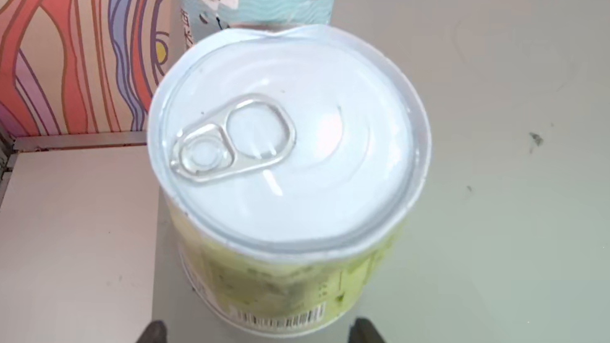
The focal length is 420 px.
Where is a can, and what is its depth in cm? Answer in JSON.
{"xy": [288, 130], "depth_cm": 10.9}
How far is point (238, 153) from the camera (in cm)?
10.5
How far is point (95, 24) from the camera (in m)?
0.517
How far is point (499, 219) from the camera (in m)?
0.163
